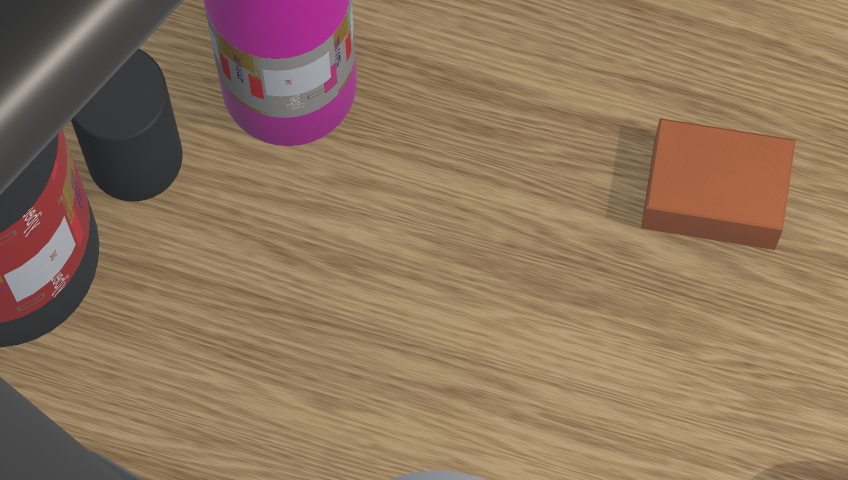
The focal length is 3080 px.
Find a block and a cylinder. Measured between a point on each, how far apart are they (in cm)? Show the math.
Block: at (718, 184), depth ≈ 131.3 cm
Cylinder: at (131, 132), depth ≈ 126.1 cm
Gap across the image ≈ 24.6 cm
Depth gap = 131.3 - 126.1 = 5.2 cm
Straight-line distance = sqrt(gap across the image^2 + depth gap^2) = sqrt(24.6^2 + 5.2^2) = 25.1 cm
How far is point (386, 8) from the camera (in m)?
1.370
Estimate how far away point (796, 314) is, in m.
1.331
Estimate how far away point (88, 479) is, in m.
0.895
